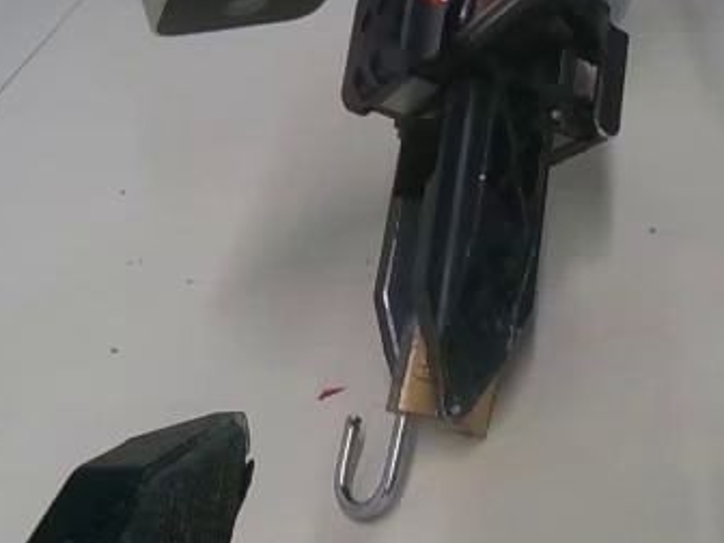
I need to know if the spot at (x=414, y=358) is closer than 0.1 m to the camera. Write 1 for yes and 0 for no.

0

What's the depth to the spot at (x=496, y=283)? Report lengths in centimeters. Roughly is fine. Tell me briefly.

The spot at (x=496, y=283) lies at roughly 17 cm from the camera.

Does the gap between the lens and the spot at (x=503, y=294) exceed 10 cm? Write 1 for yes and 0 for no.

1

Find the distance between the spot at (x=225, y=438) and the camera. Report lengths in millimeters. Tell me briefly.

From the lens, the spot at (x=225, y=438) is about 98 mm away.

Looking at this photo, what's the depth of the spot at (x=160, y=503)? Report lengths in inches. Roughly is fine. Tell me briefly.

Looking through the camera, the spot at (x=160, y=503) is about 3 in away.

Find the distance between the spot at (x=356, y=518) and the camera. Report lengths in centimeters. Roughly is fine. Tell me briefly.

The depth of the spot at (x=356, y=518) is 18 cm.

